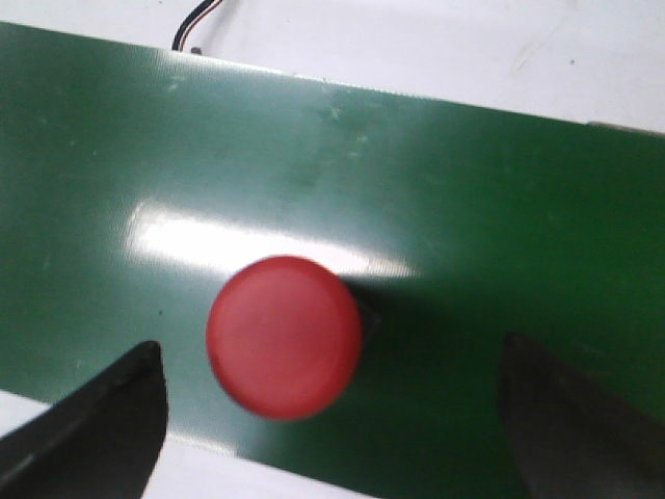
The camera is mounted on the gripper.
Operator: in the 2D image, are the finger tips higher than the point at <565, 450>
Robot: yes
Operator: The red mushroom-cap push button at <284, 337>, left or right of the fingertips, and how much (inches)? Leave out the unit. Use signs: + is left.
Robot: 0.5
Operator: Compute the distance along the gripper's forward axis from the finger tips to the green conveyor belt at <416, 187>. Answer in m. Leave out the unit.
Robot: 0.095
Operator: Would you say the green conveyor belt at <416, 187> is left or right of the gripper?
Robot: right
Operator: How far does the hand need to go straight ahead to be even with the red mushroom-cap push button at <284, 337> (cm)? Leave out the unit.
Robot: 0.6
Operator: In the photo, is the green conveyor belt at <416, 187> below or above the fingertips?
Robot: above
